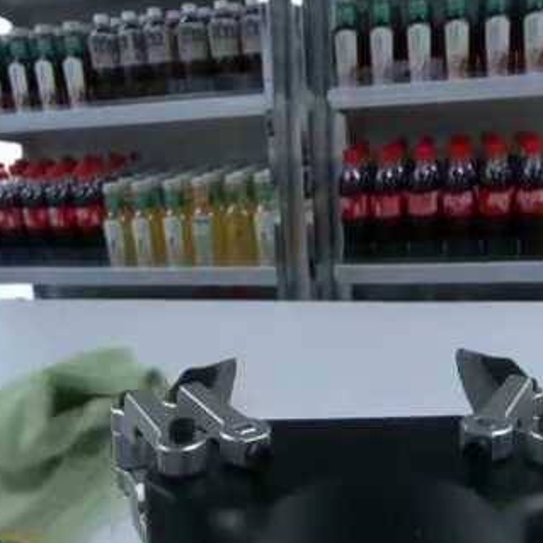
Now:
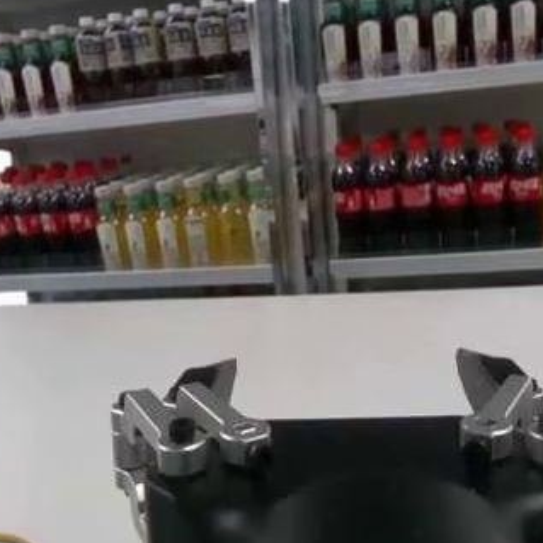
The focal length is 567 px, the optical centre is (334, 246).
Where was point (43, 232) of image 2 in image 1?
[50, 226]
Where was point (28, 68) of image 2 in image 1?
[41, 63]
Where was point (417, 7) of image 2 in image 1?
[430, 16]
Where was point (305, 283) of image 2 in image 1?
[309, 287]
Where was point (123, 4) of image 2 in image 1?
[137, 2]
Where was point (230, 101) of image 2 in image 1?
[240, 102]
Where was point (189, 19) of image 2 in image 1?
[203, 20]
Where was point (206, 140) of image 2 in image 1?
[216, 140]
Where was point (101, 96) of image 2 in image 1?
[112, 93]
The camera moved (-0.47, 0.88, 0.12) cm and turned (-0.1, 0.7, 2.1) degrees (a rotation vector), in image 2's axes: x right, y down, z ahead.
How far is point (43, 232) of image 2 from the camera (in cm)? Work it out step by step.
Match in image 1: (50, 226)
Lens distortion: small
Without the rotation = (50, 226) rotated by (0.1, -0.7, -2.1) degrees = (41, 235)
Disparity in y = 235 - 232 = 3 px, too small to triangulate
Depth by eye ≈ 129.4 cm
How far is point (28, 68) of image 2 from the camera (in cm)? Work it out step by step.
Match in image 1: (41, 63)
Lens distortion: small
Without the rotation = (41, 63) rotated by (0.1, -0.7, -2.1) degrees = (25, 72)
Disparity in y = 72 - 68 = 4 px, too small to triangulate
Depth by eye ≈ 125.8 cm
